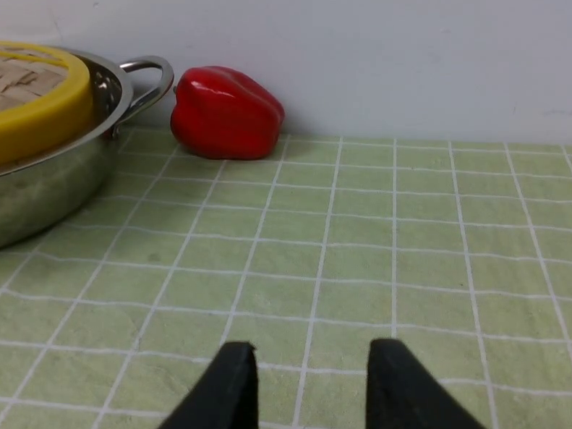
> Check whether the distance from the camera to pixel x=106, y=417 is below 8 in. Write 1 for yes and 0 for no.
0
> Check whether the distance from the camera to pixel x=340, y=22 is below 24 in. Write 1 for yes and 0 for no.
1
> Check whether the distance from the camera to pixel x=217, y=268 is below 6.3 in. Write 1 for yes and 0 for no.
0
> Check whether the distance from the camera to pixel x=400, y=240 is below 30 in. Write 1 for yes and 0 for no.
1
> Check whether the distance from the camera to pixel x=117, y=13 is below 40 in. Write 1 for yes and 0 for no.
1
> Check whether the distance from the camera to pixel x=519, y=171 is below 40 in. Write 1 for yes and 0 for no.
1
